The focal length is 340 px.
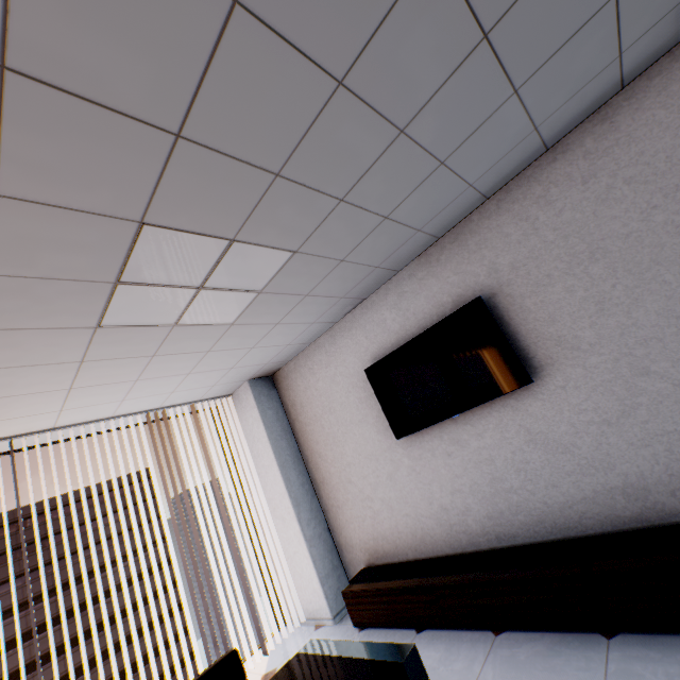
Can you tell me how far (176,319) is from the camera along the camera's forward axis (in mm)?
2559

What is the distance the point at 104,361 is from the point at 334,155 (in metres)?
2.33

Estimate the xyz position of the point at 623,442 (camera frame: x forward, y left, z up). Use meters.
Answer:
(2.37, -1.97, -0.72)

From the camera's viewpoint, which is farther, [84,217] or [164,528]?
[164,528]

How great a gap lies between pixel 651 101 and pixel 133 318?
12.1 feet

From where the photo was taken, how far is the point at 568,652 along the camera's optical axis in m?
2.10

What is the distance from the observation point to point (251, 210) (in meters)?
1.89

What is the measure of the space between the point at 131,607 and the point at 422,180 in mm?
62346

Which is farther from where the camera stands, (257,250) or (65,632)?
(65,632)

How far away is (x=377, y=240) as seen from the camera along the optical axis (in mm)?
2734

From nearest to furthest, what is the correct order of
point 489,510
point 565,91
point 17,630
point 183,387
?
point 565,91, point 489,510, point 183,387, point 17,630

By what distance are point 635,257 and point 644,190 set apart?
17.0 inches

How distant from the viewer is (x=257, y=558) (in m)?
4.48

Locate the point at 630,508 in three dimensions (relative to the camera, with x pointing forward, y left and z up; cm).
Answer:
(236, -202, -117)

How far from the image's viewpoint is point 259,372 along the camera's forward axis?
4555mm

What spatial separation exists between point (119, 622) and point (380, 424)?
197 ft

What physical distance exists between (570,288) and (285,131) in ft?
7.43

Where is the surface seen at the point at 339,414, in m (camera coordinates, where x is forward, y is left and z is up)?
(4.11, 0.01, -0.91)

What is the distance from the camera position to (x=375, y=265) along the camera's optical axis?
10.2 feet

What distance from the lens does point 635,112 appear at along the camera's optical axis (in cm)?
224

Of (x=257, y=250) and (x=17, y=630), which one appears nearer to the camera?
(x=257, y=250)

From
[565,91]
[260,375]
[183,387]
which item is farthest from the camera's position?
[260,375]

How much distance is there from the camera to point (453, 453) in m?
3.19
